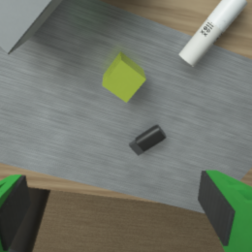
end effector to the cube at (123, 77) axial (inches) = 6.6
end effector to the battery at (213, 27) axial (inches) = 6.7
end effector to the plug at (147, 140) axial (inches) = 8.0
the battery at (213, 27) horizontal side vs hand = right
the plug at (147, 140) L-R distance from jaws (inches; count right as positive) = 1.8
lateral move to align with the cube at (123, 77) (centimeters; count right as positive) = 1.2
